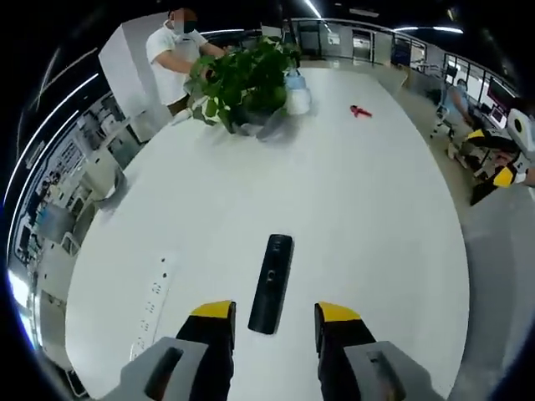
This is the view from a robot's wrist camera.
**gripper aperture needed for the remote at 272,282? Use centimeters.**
Roughly 4 cm.

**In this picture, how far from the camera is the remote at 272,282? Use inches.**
Roughly 9 in.

